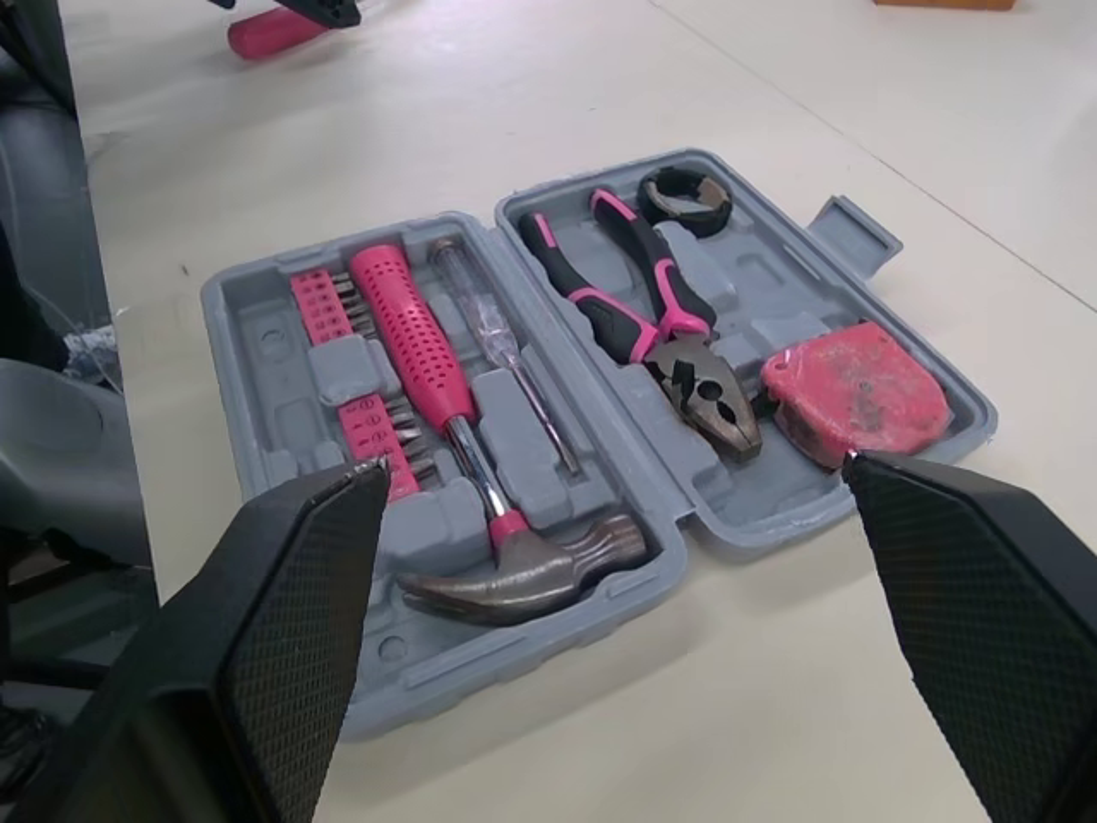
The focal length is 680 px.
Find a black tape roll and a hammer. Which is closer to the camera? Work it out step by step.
Black tape roll: at (683, 184), depth ≈ 33.7 cm
Hammer: at (539, 578), depth ≈ 20.1 cm
Comparison: 20.1 < 33.7
Closer: hammer
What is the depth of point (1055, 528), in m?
0.067
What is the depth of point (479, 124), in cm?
40.2
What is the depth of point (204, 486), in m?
0.241
